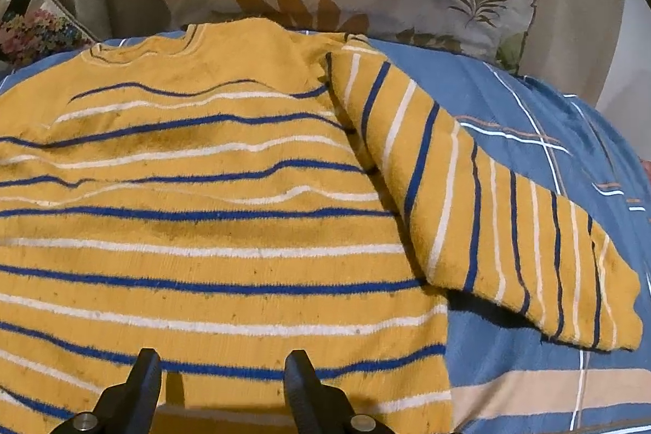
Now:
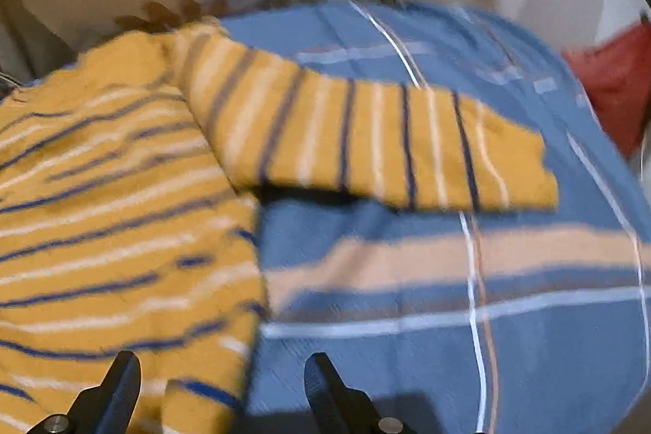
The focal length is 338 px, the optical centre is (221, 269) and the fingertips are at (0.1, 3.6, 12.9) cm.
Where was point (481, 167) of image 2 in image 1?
[604, 309]
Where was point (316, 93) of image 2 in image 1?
[490, 180]
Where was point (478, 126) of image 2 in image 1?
[601, 259]
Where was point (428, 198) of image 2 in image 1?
[568, 333]
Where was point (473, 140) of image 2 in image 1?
[600, 275]
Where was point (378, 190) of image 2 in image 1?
[540, 318]
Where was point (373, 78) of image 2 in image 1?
[528, 174]
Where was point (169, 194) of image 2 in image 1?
[344, 264]
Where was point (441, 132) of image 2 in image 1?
[581, 262]
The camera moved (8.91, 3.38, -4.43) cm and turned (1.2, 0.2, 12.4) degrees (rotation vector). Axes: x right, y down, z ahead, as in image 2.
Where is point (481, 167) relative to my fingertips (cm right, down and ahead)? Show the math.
Same point in image 1: (604, 309)
Lens distortion: too large to triangulate
Estimated depth ≈ 14.8 cm
Right of the camera ≈ 15.3 cm
Down from the camera ≈ -6.0 cm
From the fingertips = (right, down, depth) - fingertips = (15.3, -6.0, 14.8) - (0.1, 3.6, 12.9) = (15.2, -9.6, 1.9) cm
Between the fingers? no
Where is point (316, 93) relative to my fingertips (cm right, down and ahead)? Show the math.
Same point in image 1: (490, 180)
Lens distortion: too large to triangulate
Estimated depth ≈ 20.7 cm
Right of the camera ≈ 6.6 cm
Down from the camera ≈ -12.3 cm
From the fingertips = (right, down, depth) - fingertips = (6.6, -12.3, 20.7) - (0.1, 3.6, 12.9) = (6.5, -15.9, 7.8) cm
Between the fingers? no
